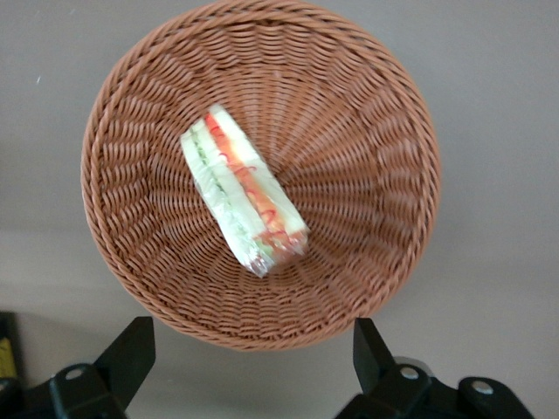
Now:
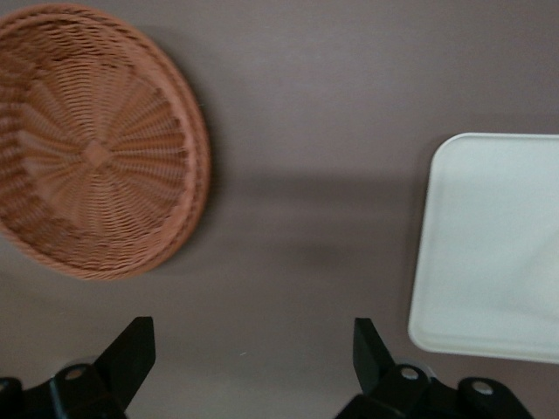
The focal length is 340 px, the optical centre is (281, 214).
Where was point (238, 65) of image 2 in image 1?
[456, 85]
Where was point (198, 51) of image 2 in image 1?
[408, 65]
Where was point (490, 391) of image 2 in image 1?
on the gripper
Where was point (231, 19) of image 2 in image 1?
[457, 29]
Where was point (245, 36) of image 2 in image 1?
[471, 50]
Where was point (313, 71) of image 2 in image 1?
[546, 95]
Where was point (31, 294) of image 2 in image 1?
hidden
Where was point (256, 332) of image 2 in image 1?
hidden
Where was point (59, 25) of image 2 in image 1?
[261, 26]
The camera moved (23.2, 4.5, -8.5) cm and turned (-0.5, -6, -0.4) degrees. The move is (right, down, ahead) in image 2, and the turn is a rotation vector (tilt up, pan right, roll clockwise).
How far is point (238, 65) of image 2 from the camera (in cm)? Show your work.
Same point in image 1: (456, 85)
Lens distortion: small
With the camera's turn undone = (456, 85) rotated by (0.5, 6, 0.4) degrees = (506, 75)
Shift in x = 506 − 238 = 268 px
Pixels from centre = 506 − 281 = 225 px
Depth = (focal length × move right − pixels from centre × move ahead) ÷ shift = (340 × 23.2 − 225 × (-8.5)) ÷ 268 = (7888 − (-1912.5)) ÷ 268 = 9800.5 ÷ 268 = 36.6 cm
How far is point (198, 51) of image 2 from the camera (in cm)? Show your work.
Same point in image 1: (408, 65)
Lens distortion: small
With the camera's turn undone = (408, 65) rotated by (0.5, 6, 0.4) degrees = (452, 55)
Shift in x = 452 − 198 = 254 px
Pixels from centre = 452 − 281 = 171 px
Depth = (focal length × move right − pixels from centre × move ahead) ÷ shift = (340 × 23.2 − 171 × (-8.5)) ÷ 254 = (7888 − (-1453.5)) ÷ 254 = 9341.5 ÷ 254 = 36.8 cm
